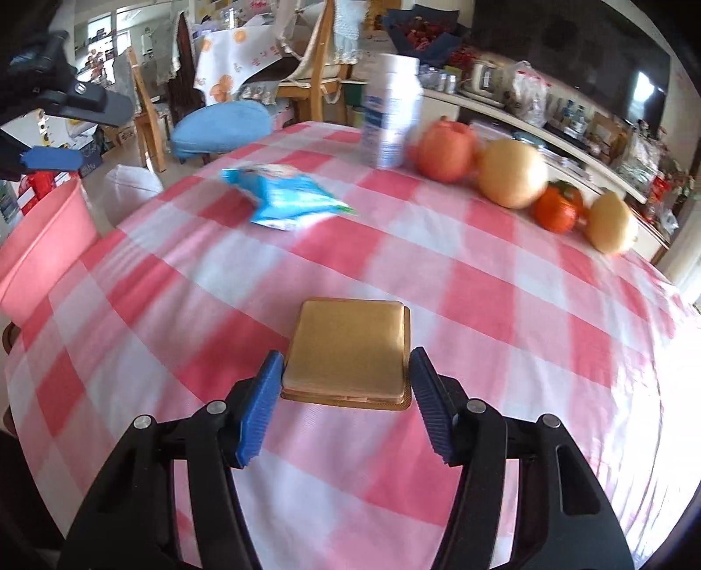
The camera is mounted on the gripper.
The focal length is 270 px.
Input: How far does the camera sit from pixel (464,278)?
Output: Maybe 17.9 centimetres.
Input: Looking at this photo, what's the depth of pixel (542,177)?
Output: The camera is 20.9 centimetres from pixel (542,177).
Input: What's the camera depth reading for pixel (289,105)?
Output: About 146.1 centimetres from the camera.
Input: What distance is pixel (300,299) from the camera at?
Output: Looks like 16.0 centimetres.
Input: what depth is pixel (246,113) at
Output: Close to 53.5 centimetres.
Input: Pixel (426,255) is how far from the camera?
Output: That's 19.2 centimetres.
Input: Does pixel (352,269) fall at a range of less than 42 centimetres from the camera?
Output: Yep
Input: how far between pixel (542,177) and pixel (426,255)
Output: They're about 17.3 centimetres apart.
